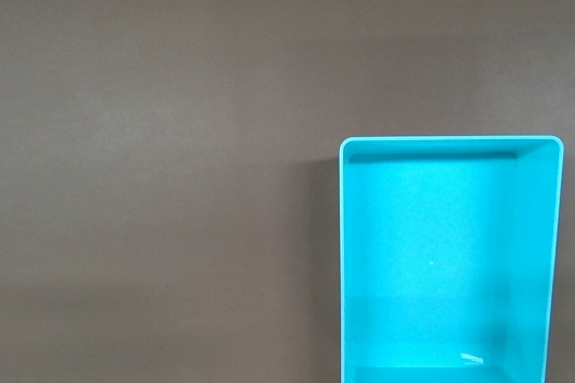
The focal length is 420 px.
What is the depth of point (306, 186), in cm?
55.2
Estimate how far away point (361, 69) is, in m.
0.527
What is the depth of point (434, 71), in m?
0.524
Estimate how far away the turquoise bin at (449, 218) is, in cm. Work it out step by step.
Physical size ≈ 25.6 cm
Opposite edges: (341, 273), (552, 273)
Apparent size = 552 - 341 = 211 px
Distance = focal length × physical size / apparent size = 420 × 25.6 / 211 = 51.0 cm
